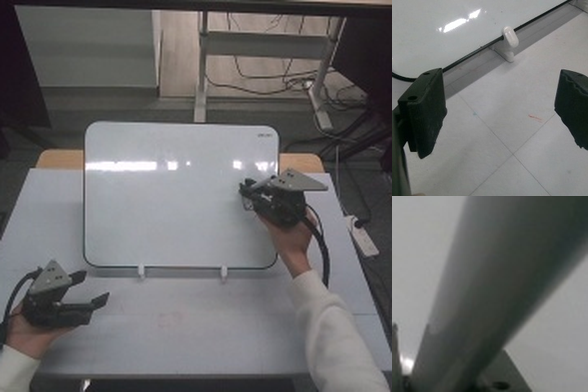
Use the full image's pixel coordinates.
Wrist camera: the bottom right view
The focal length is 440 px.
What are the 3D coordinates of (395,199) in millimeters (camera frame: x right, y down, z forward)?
(-33, -33, 153)

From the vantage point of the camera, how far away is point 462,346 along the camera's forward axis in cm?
6.2

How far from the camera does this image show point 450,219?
0.145 metres

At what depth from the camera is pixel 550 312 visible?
0.131 meters

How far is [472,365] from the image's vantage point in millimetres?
67

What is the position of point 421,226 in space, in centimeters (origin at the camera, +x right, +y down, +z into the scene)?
(-2.3, -2.2, 14.6)

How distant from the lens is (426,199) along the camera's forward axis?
0.151 metres

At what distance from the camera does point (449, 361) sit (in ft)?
0.221

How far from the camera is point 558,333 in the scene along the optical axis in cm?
12.9

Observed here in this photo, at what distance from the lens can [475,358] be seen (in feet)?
0.215
